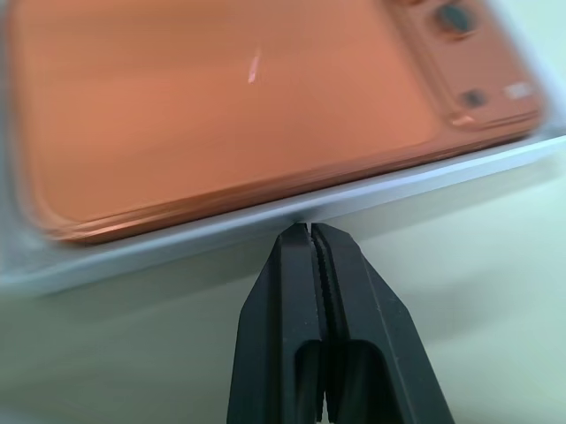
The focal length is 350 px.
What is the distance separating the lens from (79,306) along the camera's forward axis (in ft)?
0.286

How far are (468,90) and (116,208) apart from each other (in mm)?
109

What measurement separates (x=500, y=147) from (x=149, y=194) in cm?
10.7

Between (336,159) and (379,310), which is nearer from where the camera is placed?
(379,310)

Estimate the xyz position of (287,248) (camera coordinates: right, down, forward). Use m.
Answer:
(0.002, 0.008, 0.075)

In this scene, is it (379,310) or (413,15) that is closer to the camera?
(379,310)

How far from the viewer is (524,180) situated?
0.125 m

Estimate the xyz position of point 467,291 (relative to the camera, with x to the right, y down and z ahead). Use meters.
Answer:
(0.058, 0.025, 0.106)

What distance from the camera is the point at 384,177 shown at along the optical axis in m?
0.099

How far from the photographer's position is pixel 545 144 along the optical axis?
0.120m

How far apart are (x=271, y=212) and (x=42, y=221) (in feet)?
0.172

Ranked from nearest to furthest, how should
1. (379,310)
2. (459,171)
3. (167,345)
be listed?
(379,310)
(167,345)
(459,171)

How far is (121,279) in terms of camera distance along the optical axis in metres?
0.091

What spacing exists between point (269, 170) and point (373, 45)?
6.0 centimetres

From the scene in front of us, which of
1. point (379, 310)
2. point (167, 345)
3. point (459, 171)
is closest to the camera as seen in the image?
point (379, 310)

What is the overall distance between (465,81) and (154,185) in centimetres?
10.1

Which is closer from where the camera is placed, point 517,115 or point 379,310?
point 379,310

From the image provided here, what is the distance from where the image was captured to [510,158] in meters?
0.117

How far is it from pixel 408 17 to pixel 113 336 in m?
0.134

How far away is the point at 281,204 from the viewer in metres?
0.090

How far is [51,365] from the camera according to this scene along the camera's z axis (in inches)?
3.26

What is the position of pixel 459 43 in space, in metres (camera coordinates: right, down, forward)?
(0.061, -0.057, 0.117)

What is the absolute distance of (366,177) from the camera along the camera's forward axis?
0.319 ft
